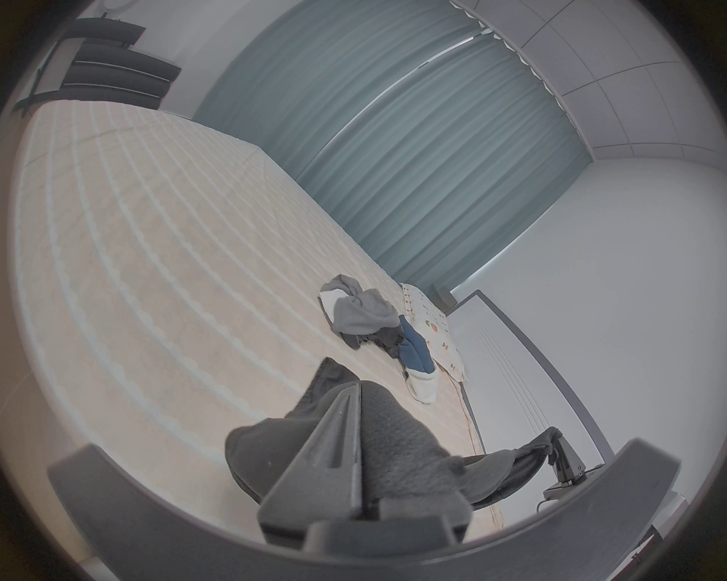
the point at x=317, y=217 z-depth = 1032 mm.
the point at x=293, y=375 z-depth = 313 mm.
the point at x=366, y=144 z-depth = 1349 mm.
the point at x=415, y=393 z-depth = 552 mm.
